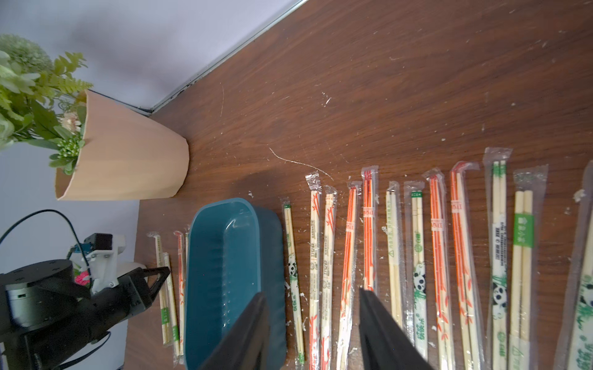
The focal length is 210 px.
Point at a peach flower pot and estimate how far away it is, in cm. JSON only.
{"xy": [122, 160], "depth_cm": 38.7}
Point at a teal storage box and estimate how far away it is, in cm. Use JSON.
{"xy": [225, 272], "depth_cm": 37.9}
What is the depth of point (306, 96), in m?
0.362
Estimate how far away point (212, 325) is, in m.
0.349
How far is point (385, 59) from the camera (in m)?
0.296
